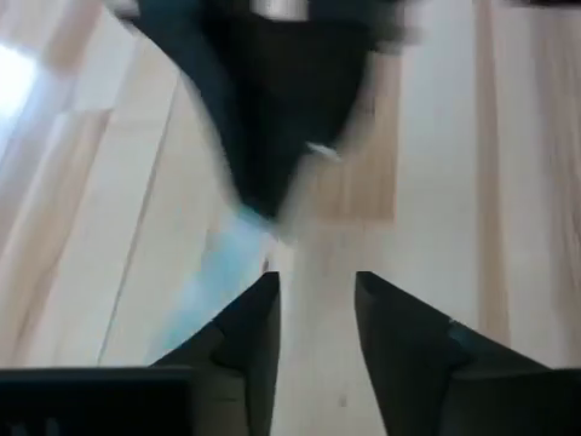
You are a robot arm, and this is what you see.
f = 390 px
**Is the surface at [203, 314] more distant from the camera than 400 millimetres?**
no

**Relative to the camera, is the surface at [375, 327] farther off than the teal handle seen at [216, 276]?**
no

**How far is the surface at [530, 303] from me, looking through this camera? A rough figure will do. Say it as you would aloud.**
one hundred forty-eight millimetres

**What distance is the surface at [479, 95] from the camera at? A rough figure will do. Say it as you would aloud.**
one hundred eighty-seven millimetres

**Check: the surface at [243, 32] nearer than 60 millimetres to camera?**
no

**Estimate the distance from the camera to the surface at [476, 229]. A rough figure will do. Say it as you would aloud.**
one hundred sixty-four millimetres

